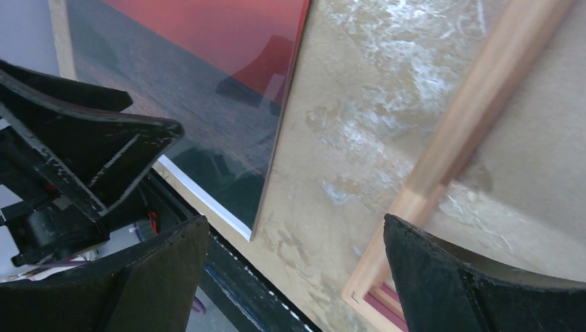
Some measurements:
Question: Distance of point x=358, y=211 from the lens? Answer in cm.
Answer: 21.9 cm

Question: which is deeper point x=570, y=237 or point x=212, y=95
Answer: Point x=212, y=95

Question: the depth at point x=289, y=216? Answer in cm.
Answer: 26.6 cm

Question: Any idea how far point x=358, y=211 is from point x=528, y=252? Answer in cm.
Answer: 10.1 cm

